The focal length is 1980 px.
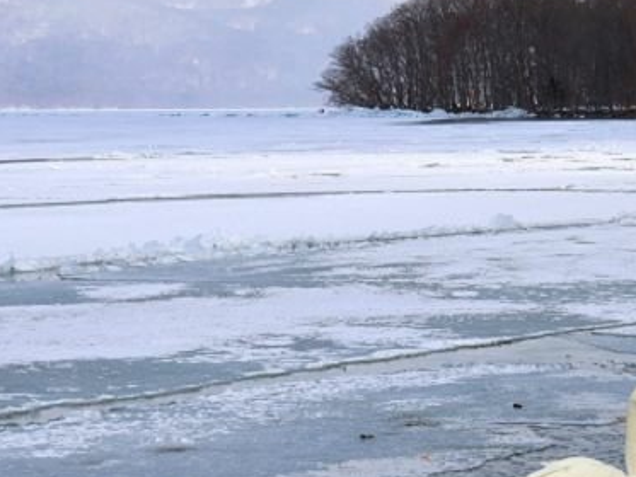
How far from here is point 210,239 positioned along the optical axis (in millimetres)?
23773

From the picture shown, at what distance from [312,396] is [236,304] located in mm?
5388

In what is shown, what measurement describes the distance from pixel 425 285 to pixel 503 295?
1.15m

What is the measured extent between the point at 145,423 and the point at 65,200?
22.2m

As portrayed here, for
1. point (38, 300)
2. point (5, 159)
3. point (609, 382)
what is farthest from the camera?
point (5, 159)

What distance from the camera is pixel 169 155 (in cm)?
5521

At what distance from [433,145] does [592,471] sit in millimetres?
49982

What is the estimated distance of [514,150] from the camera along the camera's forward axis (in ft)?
178

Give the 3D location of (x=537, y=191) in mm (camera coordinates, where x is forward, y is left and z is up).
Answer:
(34138, -3799, 810)

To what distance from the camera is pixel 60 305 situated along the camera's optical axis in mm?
17676

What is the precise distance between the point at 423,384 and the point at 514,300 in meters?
5.00

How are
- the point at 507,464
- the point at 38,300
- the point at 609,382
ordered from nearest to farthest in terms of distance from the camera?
the point at 507,464 < the point at 609,382 < the point at 38,300

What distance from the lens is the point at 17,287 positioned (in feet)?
63.9

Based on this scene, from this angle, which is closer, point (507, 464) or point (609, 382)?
point (507, 464)

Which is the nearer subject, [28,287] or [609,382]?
[609,382]

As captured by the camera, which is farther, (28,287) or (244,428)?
(28,287)

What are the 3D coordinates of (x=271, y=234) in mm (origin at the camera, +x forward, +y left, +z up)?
(24869, 577, 52)

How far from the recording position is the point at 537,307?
1710 cm

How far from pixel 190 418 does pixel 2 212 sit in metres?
19.0

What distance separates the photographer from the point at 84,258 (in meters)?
22.1

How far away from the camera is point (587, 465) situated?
365 inches

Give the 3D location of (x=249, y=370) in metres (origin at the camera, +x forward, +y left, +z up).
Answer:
(13.47, 0.47, -0.90)

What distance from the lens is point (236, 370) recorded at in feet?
44.2
